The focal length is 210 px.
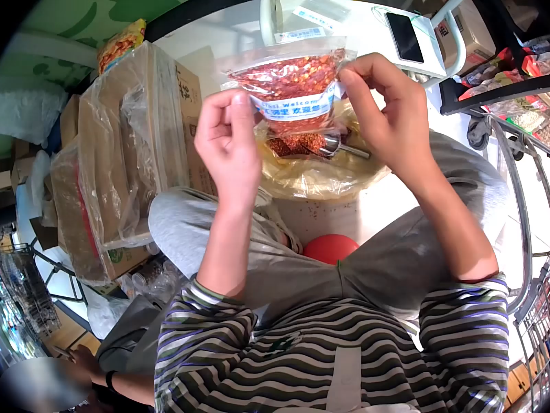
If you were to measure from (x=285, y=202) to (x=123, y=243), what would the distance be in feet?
1.772

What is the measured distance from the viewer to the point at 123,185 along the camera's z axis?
23.82 inches

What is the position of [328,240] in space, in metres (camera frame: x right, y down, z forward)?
(0.195, 0.126, 0.751)

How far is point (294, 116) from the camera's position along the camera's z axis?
0.635 ft

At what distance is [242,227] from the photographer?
0.254 m

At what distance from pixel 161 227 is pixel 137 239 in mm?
247

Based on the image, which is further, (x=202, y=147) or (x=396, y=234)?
(x=396, y=234)

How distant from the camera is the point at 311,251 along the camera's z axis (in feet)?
2.601

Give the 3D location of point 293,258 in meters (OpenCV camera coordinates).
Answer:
(0.036, 0.102, 0.406)

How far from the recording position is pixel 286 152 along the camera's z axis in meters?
0.681

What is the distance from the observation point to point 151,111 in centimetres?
40.2

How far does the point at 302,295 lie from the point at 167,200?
1.033 feet

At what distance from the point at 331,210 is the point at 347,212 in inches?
2.16

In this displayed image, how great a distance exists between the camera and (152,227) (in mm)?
312

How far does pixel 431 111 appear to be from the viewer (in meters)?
0.580

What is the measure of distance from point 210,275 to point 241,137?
19.6cm

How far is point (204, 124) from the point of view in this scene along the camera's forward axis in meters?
0.188

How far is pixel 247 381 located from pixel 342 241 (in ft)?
1.987

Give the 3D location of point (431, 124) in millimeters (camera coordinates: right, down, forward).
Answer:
(588, -318, 591)
